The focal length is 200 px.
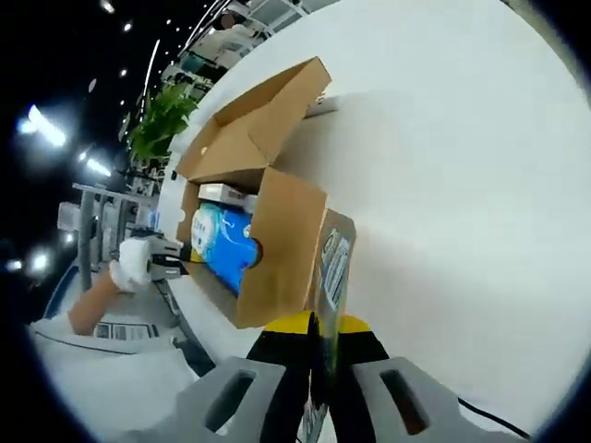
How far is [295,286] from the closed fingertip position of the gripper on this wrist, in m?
0.074

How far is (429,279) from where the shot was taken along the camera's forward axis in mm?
145

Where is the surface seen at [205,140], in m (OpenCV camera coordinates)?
(-0.224, -0.181, 0.350)

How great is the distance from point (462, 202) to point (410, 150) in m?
0.076

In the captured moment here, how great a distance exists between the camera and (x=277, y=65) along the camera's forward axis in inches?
15.95

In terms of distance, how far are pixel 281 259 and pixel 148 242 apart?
249mm

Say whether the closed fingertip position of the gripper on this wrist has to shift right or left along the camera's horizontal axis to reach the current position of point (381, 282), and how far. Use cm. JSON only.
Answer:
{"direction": "right", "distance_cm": 5.9}

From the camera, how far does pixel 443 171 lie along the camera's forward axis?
0.490 ft

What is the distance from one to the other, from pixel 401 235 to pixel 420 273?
0.041m

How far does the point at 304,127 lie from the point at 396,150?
0.512ft

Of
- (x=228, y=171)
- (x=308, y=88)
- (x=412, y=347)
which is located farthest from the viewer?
(x=228, y=171)

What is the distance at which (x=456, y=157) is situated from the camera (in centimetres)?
14.1

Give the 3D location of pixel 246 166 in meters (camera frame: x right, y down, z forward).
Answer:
(-0.064, -0.059, 0.184)

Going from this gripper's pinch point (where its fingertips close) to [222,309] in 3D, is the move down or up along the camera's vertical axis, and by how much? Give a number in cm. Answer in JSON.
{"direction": "down", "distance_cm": 2.9}

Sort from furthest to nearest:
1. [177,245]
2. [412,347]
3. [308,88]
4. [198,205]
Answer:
[198,205] → [177,245] → [308,88] → [412,347]

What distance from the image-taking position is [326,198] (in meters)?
0.214

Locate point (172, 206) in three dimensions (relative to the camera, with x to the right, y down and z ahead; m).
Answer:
(-0.721, -0.096, 0.839)

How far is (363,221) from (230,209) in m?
0.185

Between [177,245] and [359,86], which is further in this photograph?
[177,245]

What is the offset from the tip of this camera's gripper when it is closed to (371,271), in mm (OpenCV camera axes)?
(50, -9, 55)

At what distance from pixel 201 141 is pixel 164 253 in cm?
24.0

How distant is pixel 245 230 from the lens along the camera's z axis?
0.723 ft

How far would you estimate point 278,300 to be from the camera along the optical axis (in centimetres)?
17.9

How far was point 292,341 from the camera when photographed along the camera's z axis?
0.075 m

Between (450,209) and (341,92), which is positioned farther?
(341,92)

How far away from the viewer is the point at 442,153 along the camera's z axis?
15.1 cm

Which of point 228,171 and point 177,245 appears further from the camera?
point 177,245
